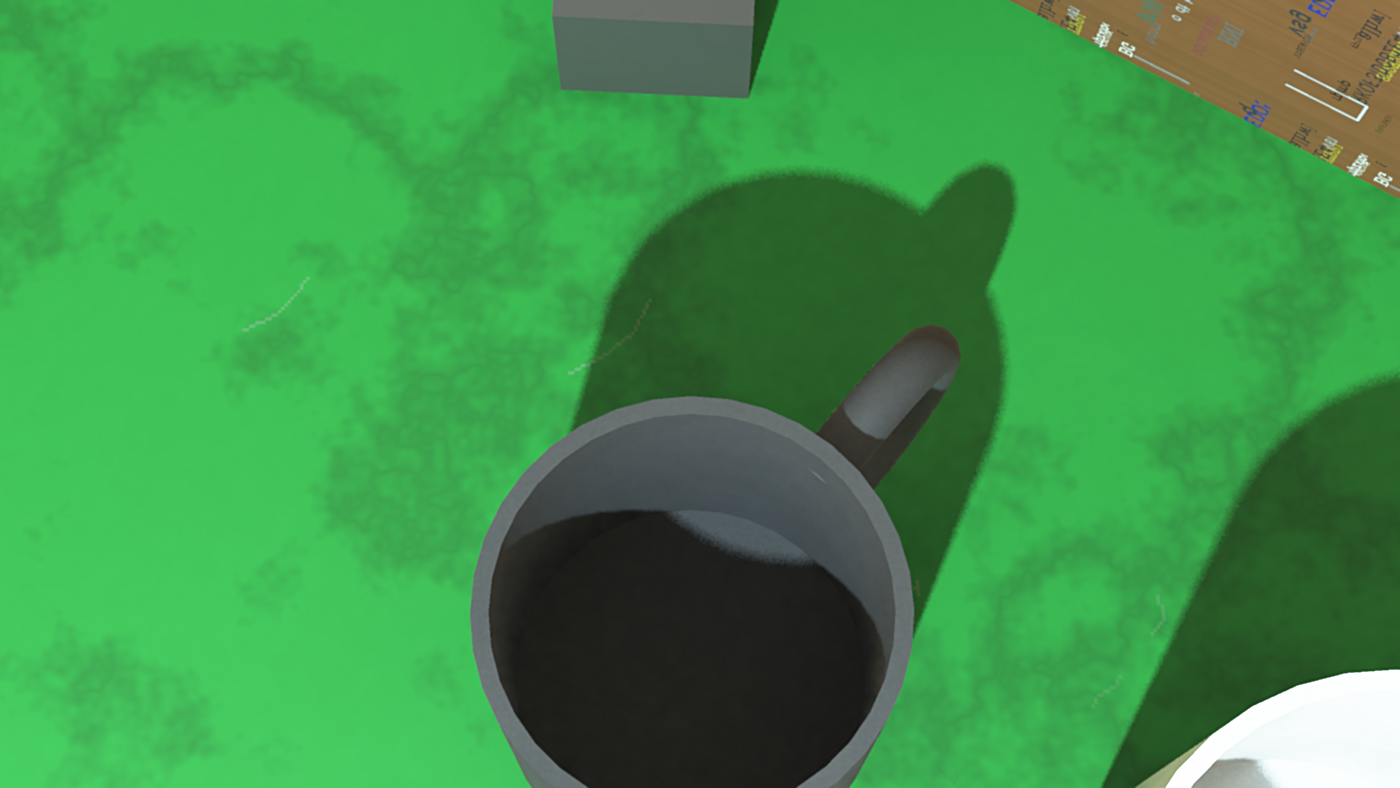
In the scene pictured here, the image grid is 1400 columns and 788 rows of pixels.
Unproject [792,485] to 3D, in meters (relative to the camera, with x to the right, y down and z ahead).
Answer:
(0.016, 0.016, 0.468)

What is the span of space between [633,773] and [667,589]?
0.117 feet

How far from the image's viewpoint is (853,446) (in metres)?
0.449

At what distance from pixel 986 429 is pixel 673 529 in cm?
6.5

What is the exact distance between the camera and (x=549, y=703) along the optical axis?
50.3 cm

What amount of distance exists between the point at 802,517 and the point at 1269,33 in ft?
0.414

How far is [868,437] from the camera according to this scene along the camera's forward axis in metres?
0.450

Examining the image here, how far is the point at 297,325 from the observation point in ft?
1.726

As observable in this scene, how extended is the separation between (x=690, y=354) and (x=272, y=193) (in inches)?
3.54

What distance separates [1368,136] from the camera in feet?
1.692

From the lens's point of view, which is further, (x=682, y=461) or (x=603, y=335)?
(x=603, y=335)

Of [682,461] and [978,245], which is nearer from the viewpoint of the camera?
[682,461]

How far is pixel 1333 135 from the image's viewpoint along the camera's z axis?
1.716ft

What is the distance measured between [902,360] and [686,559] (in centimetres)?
7.7

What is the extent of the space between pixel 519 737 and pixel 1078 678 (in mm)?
130

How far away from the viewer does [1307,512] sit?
51.8 centimetres

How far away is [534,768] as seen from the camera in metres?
0.426

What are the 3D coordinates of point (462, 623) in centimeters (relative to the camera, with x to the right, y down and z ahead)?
(-4.5, 4.4, 51.1)

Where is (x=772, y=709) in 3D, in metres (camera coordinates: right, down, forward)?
(0.014, 0.060, 0.503)

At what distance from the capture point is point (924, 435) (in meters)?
0.521

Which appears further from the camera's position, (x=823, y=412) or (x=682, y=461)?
(x=823, y=412)
